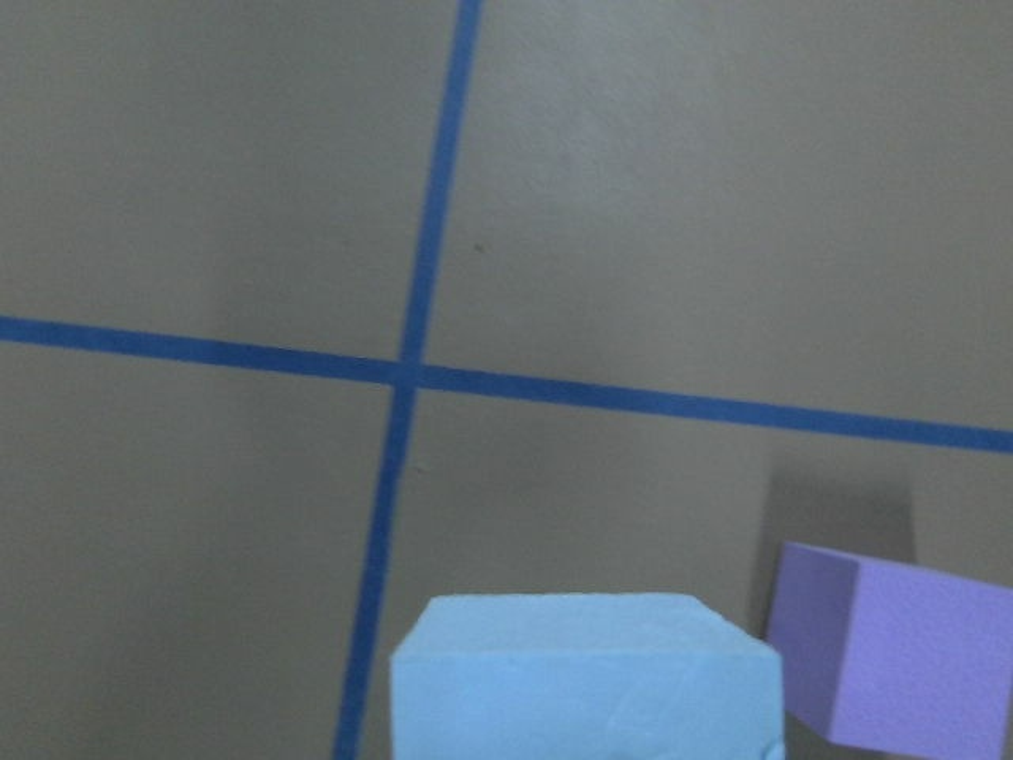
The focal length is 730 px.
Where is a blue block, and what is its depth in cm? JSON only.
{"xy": [554, 676], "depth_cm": 10.9}
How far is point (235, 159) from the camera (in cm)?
30.0
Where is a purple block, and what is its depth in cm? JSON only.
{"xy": [895, 649], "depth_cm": 24.0}
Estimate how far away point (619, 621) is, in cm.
12.8
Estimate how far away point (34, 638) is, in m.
0.279
